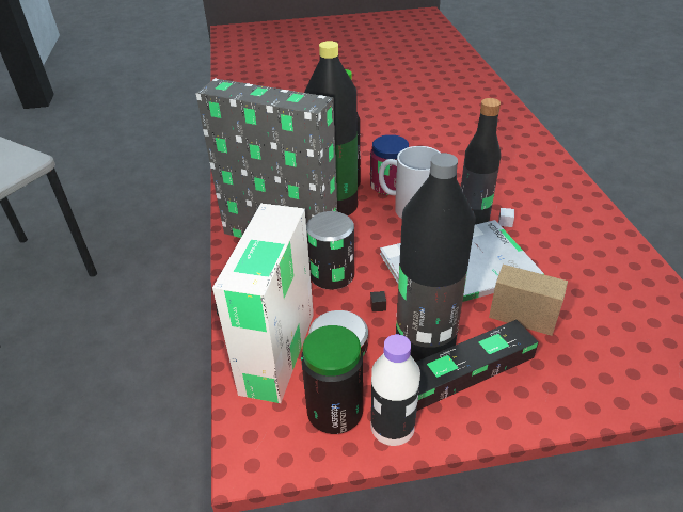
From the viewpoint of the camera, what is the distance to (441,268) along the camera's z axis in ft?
2.298

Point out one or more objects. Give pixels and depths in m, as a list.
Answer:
- box [527, 299]: 0.834 m
- jar [333, 379]: 0.667 m
- bottle [395, 393]: 0.657 m

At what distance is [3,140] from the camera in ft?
5.975

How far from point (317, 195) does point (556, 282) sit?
0.380 m

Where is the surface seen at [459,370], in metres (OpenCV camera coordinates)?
(0.156, 0.152, 0.770)

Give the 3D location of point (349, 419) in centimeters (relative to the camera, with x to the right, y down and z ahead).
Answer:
(1.0, 20.5, 72.6)

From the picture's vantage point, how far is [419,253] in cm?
69.5

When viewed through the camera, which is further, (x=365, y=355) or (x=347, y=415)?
(x=365, y=355)

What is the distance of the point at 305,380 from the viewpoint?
69.4 centimetres

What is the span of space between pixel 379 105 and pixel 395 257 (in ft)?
1.924

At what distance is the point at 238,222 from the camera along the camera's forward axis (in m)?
1.026

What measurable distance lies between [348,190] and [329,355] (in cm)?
45.4

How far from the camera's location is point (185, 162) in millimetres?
2565

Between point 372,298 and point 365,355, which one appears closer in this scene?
point 365,355

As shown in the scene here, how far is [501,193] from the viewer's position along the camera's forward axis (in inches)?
44.69

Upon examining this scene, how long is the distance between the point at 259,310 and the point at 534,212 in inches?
25.02

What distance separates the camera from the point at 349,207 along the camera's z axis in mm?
1084

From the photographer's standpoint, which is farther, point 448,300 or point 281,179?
point 281,179
